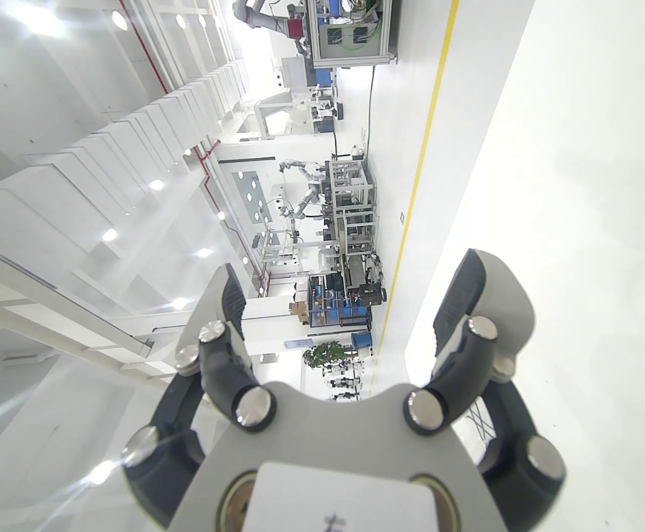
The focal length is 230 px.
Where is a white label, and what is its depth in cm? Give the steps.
Pixel: (292, 497)
Edge pixels: (251, 496), (433, 496)
Apparent span = 433 - 251 = 182 px
Actual span ≈ 3.5 cm
Depth = focal length · actual span / apparent span = 230 · 3.5 / 182 = 4.4 cm
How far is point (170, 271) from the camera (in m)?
4.426
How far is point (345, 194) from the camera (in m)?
4.254
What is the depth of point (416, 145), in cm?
222.8
